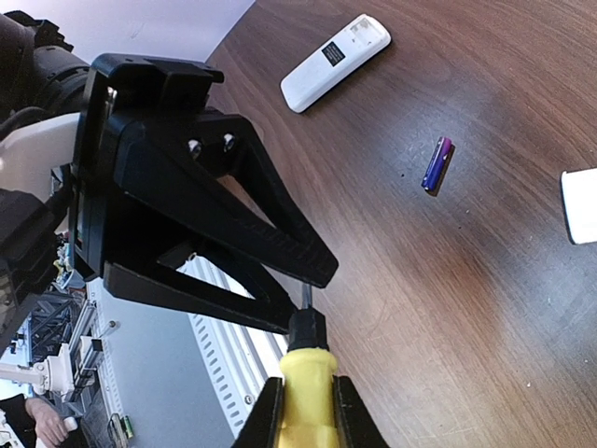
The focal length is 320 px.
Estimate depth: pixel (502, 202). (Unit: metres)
Roughly 0.193 metres.

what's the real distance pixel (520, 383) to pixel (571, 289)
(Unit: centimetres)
About 7.0 centimetres, straight-line.

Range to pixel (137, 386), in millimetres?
About 445 millimetres.

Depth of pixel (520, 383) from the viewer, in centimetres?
It's roughly 15.6 centimetres from the lens.

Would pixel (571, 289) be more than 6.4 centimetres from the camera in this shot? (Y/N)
Y

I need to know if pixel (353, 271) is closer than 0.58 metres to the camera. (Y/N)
Y

